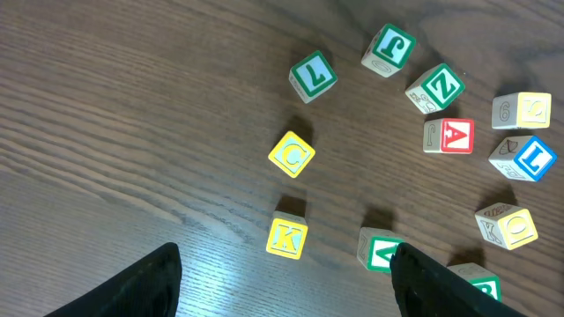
Input: How far is the surface at (72,220) to the surface at (123,206)?
1) 49mm 2) 24mm
Output: 1)
Input: which one closer to camera, the surface at (72,220) or the surface at (426,279)?
1) the surface at (426,279) 2) the surface at (72,220)
Output: 1)
Input: Quick check: how far is the surface at (67,78) from the surface at (39,147)?
1) 69mm 2) 32mm
Output: 1)
Input: Give an estimate of the distance between the surface at (426,279) and the surface at (231,132).
1) 118mm 2) 221mm
Output: 2)
Input: Find the distance between the surface at (231,132) and the camera.
1) 489mm 2) 269mm
Output: 2)
